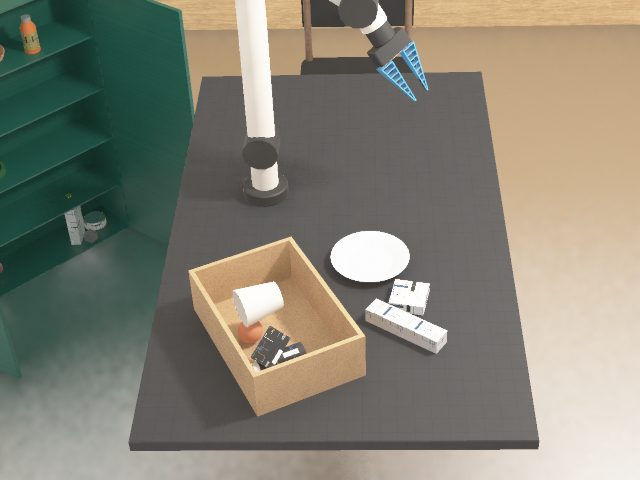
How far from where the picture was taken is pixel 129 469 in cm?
347.9

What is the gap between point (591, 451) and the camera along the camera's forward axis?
3466 mm

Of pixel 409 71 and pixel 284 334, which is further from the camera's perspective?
pixel 409 71

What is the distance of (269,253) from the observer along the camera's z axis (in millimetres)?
2689

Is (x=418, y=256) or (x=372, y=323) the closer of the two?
(x=372, y=323)

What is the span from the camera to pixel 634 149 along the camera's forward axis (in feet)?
15.309

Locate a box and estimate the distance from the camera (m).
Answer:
(409, 296), 2.663 m

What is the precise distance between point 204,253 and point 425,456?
1.071 meters

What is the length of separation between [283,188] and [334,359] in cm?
69.2

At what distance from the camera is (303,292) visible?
2.715 meters

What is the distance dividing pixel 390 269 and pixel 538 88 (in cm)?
252.2

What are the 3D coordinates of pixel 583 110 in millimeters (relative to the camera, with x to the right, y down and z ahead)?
(1131, -556, 4900)

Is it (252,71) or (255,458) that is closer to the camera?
(252,71)

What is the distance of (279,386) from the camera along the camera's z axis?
240.6 centimetres

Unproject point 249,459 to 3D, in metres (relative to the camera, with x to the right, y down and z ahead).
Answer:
(-0.216, 0.671, 3.491)

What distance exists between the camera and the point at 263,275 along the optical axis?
2.721 meters

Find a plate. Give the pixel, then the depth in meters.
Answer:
[370, 256], 2.816 meters

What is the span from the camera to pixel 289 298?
2.710 metres

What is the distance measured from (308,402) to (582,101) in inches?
114.79
